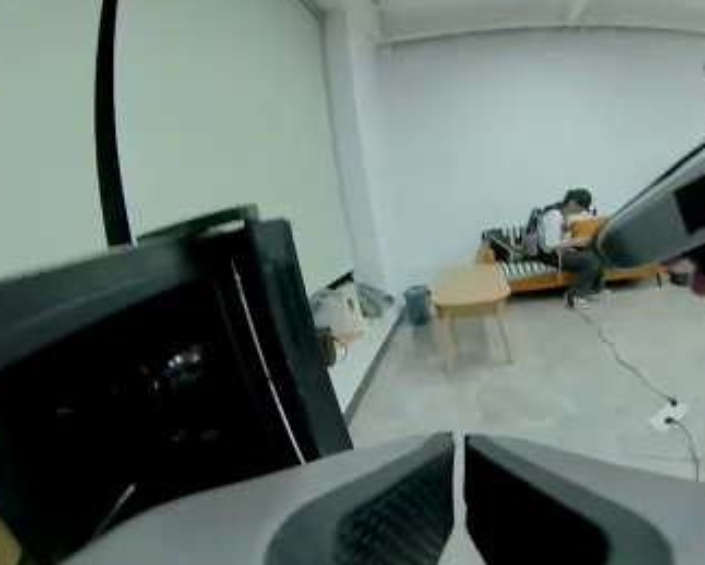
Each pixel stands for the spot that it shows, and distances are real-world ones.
Between pixel column 520, row 341 and pixel column 583, row 29, the distance is 3.22 metres.
The camera is separated from pixel column 581, row 452 by 1.04 metres.
Measured from the camera, pixel column 461, row 402 is 1.64 metres away.
The z-distance from the camera to pixel column 629, row 75 is 2.20 metres.
Between pixel column 559, row 433 and pixel column 583, row 29, the object deeper in the scene is pixel column 583, row 29.
The z-distance from the camera to pixel column 520, row 413 is 1.40 metres.
Pixel column 520, row 341 lies at roughly 2.08 metres from the camera.
